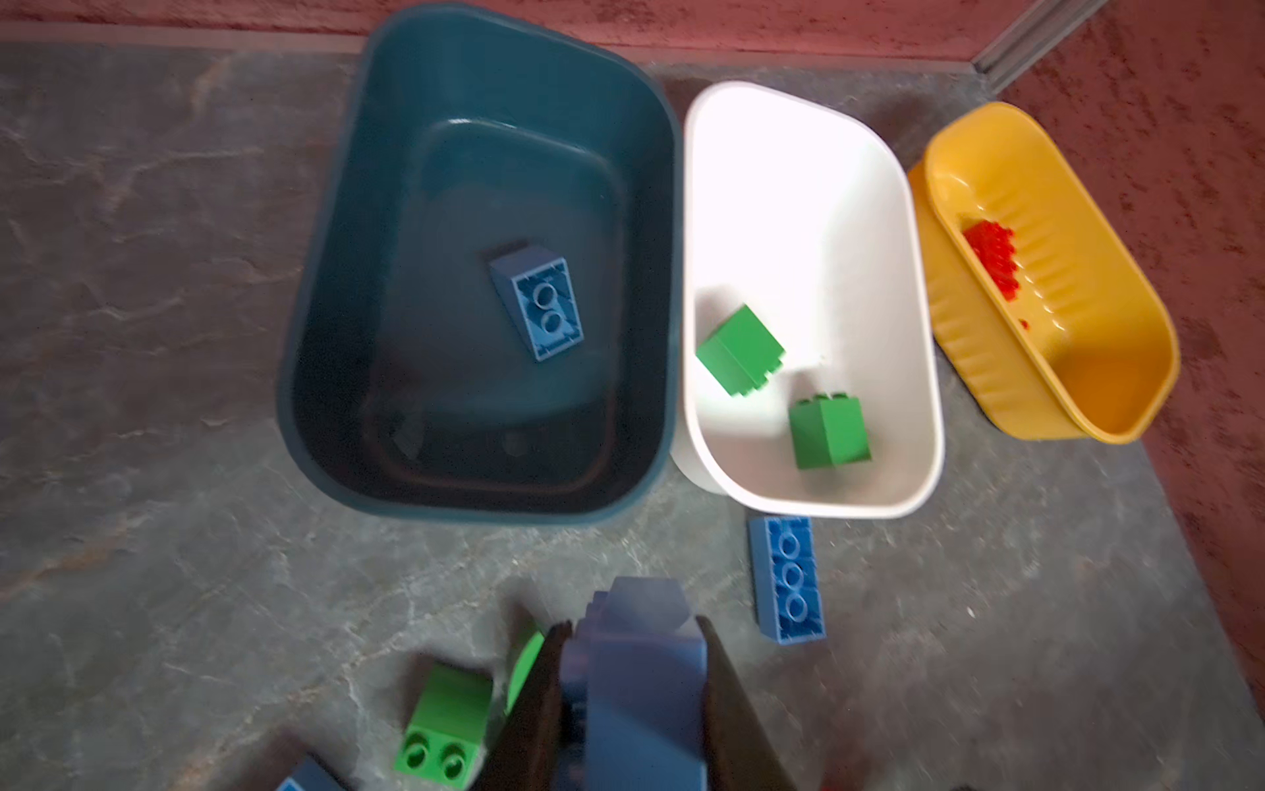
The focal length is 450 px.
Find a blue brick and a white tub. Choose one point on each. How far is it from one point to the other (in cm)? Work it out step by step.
Blue brick: at (784, 561), depth ≈ 26.7 cm
White tub: at (801, 232), depth ≈ 34.8 cm
Offset in the image plane ≈ 21.6 cm
Depth offset = 34.8 - 26.7 = 8.1 cm
Distance = sqrt(offset in the image plane^2 + depth offset^2) = sqrt(21.6^2 + 8.1^2) = 23.1 cm
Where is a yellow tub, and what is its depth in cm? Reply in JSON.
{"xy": [1078, 374], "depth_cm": 39.1}
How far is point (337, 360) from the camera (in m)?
0.206
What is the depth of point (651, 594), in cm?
9.6
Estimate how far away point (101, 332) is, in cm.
21.2
